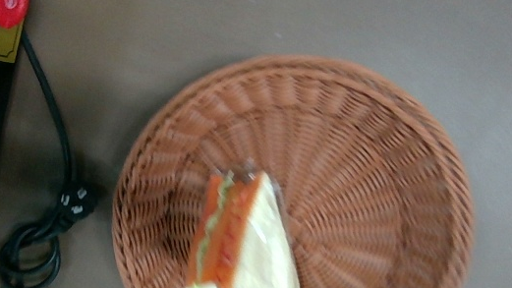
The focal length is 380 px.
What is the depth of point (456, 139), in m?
0.33
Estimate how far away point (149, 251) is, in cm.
35.1
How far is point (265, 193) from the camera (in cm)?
30.1
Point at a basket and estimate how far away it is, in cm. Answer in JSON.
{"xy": [380, 157], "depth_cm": 33.1}
